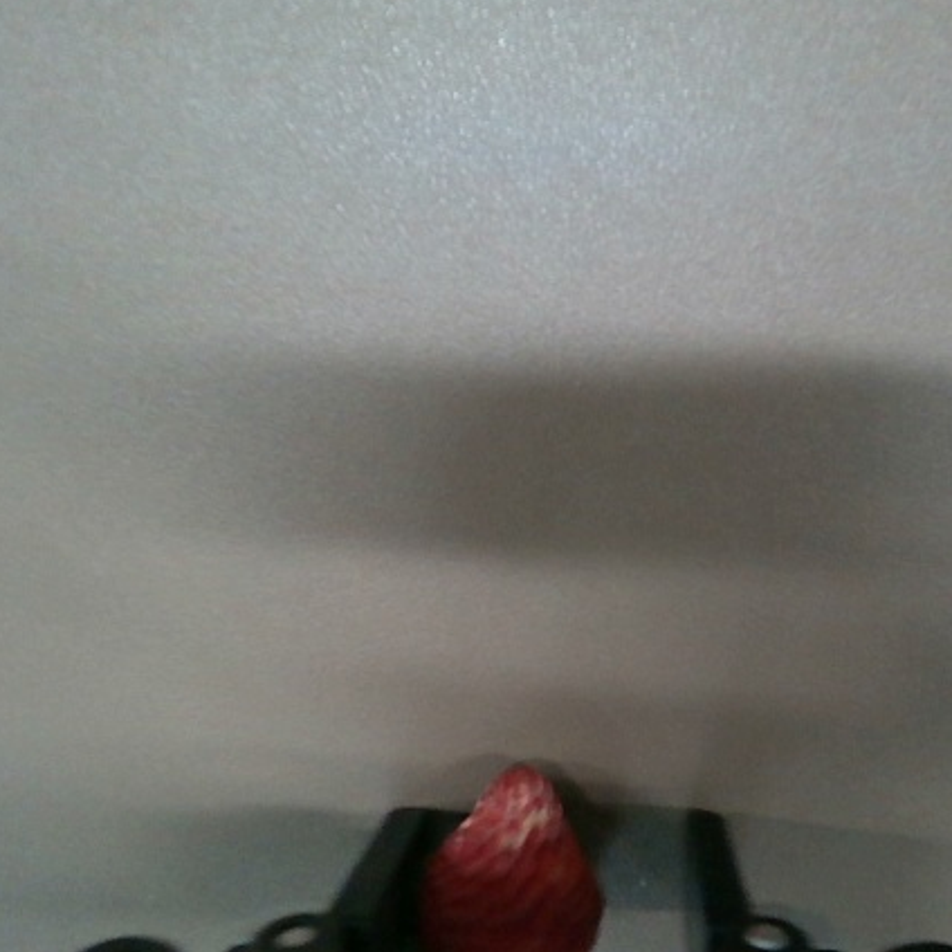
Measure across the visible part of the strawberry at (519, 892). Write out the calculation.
True size ≈ 2.7 cm
Endpoints: (444, 843), (594, 941)
Apparent size = √((594 − 444)² + (941 − 843)²) = 179 px
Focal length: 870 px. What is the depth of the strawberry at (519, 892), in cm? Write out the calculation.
Distance = focal length × true size / apparent size = 870 × 2.7 / 179 = 13.1 cm
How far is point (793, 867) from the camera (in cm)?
15.0
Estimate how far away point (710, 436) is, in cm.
12.9
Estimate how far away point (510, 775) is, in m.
0.13
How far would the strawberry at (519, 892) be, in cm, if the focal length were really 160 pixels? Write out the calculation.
Distance = focal length × true size / apparent size = 160 × 2.7 / 179 = 2.4 cm
